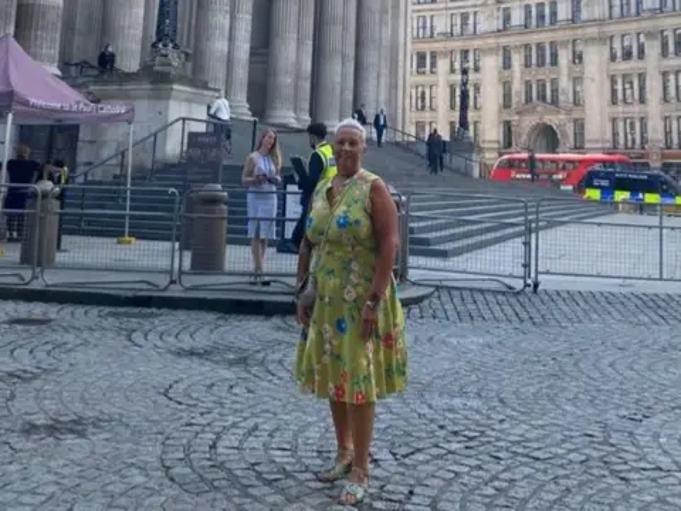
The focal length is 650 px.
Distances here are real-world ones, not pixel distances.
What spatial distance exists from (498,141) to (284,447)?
71087 mm

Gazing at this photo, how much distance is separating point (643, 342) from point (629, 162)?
53054 mm

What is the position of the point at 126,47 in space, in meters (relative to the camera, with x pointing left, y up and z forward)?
(7.49, 7.30, 22.86)

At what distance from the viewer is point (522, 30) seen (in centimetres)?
7030

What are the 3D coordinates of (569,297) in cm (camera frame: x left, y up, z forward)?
(-366, -67, 1020)

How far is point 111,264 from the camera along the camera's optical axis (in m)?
10.2

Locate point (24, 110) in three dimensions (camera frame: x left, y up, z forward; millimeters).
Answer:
(5602, 2584, 11614)

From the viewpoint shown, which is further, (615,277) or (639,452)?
(615,277)

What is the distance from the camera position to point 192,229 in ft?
31.5

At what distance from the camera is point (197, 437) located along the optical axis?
408 centimetres

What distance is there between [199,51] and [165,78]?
8.58 m

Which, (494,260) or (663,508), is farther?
(494,260)

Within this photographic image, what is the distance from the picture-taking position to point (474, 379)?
5569 millimetres

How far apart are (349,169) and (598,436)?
2523mm

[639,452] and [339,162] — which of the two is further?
[639,452]

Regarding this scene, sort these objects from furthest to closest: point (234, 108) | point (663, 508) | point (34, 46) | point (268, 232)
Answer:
point (234, 108)
point (34, 46)
point (268, 232)
point (663, 508)

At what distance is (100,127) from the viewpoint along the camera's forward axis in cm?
1904

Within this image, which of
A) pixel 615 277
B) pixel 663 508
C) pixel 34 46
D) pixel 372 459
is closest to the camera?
pixel 663 508

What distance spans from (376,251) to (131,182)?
14772mm

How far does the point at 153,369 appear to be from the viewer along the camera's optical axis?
566cm

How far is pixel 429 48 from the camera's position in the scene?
76.4 meters

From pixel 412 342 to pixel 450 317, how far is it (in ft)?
5.44

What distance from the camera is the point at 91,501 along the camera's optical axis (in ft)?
10.5
